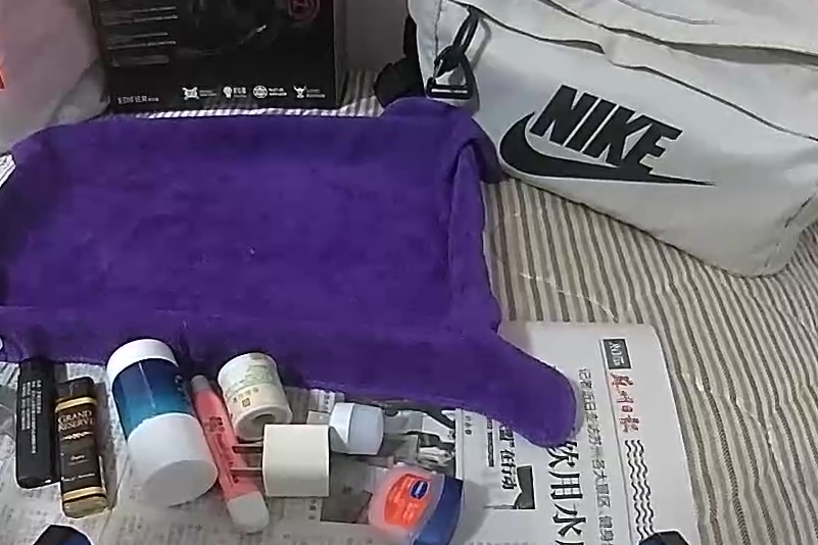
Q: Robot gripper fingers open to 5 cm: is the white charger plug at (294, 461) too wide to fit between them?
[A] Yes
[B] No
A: B
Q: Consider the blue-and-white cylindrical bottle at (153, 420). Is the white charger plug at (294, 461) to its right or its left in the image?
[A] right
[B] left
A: A
